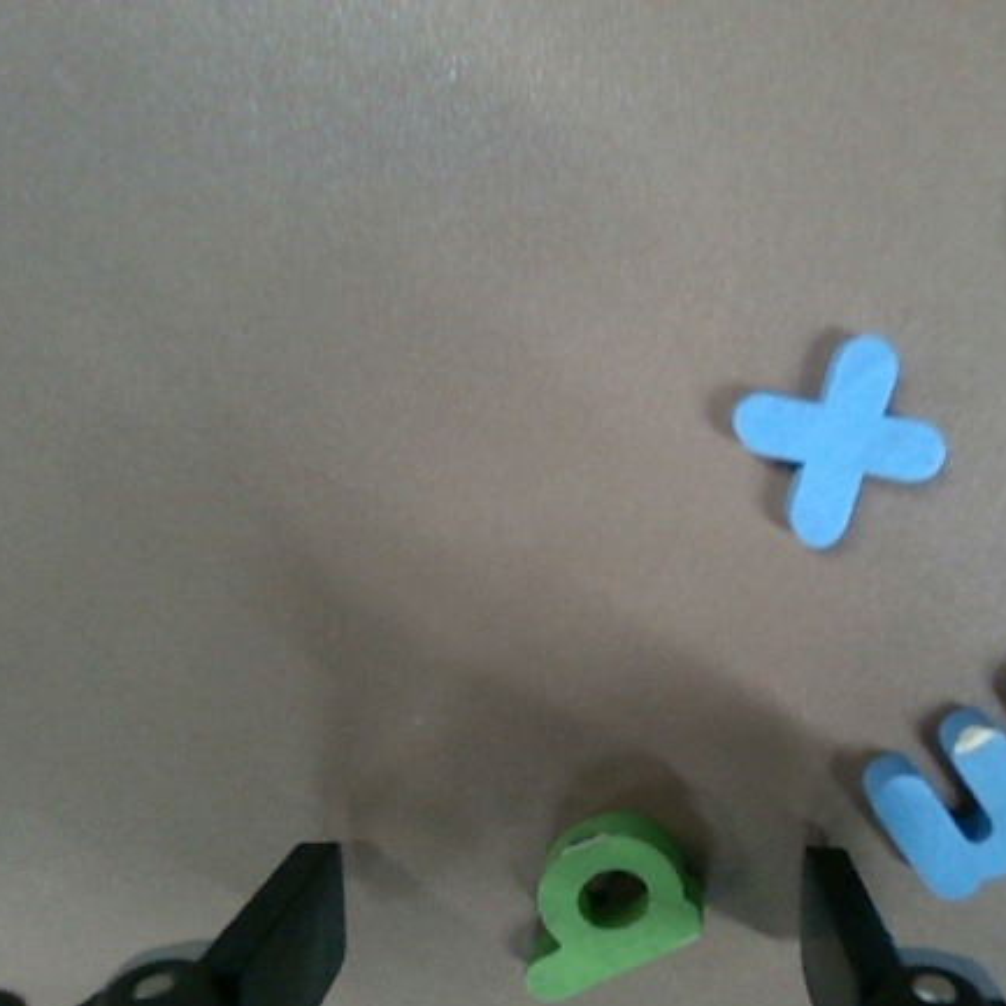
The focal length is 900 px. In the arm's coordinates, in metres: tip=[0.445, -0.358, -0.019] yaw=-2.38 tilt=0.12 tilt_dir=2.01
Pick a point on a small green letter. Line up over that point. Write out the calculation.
Small green letter: pixel (616, 907)
Going straight down, the gripper lands at: (571, 908)
Gap right in the picture: about 0.009 m
Gap up in the picture: about 0.008 m
Picture right, in the arm's axes = (cos(yaw), sin(yaw)) = (cos(-2.38), sin(-2.38)) = (-0.724, -0.690)
Picture up, in the arm's axes = (-sin(yaw), cos(yaw)) = (0.690, -0.724)
Move = gap right * picture right + gap up * picture up = 0.009 * (-0.724, -0.690) + 0.008 * (0.690, -0.724) = (-0.001, -0.012) m
Target = tip + move = (0.445, -0.358) + (-0.001, -0.012) = (0.444, -0.370) m
Length of the move = sqrt((-0.001)^2 + (-0.012)^2) = 0.012 m
Lined up before the move (within 0.02 m)? 0.012 < 0.02, so yes
